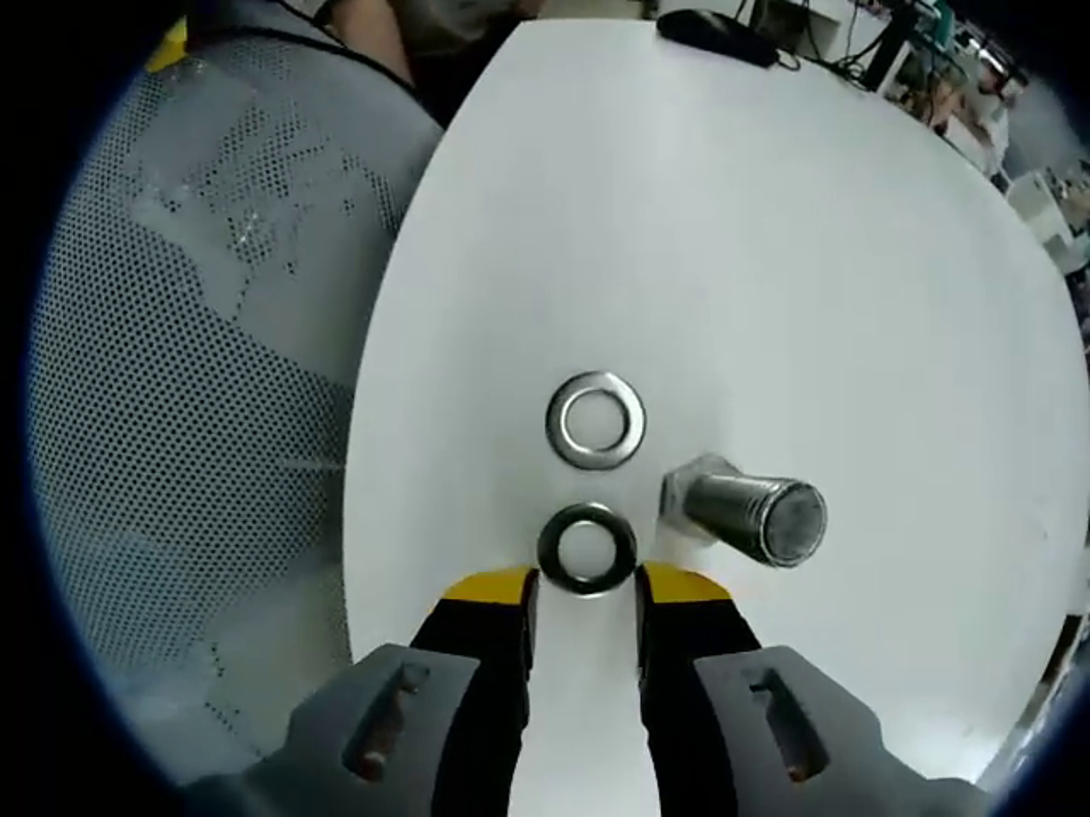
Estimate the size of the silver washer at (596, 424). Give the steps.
Real size ~ 3.6 cm
Opposite edges: (596, 371), (596, 468)
Size in pixels = 468 - 371 = 97 px
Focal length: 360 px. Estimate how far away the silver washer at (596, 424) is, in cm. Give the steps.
Distance from the camera = focal length * real size / size in pixels = 360 * 3.6 / 97 = 13.4 cm
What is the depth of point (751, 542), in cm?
6.3
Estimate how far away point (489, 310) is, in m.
0.146
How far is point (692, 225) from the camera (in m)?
0.146
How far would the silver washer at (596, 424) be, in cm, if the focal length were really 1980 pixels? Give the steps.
Distance from the camera = focal length * real size / size in pixels = 1980 * 3.6 / 97 = 73.5 cm
